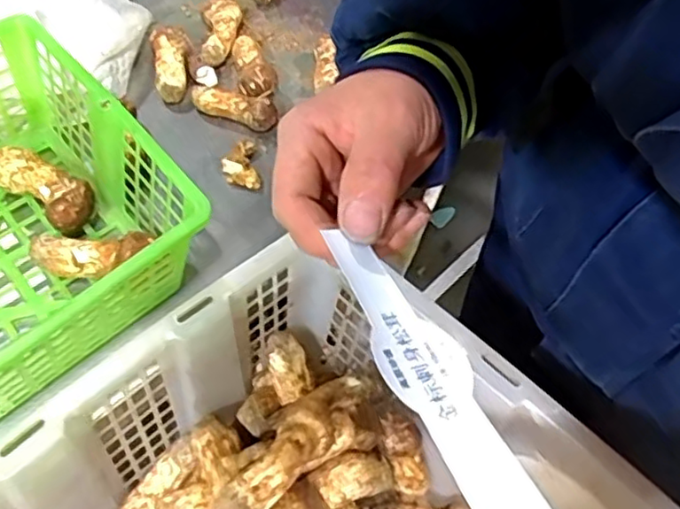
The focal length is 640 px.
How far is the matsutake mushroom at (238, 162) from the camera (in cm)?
50.4
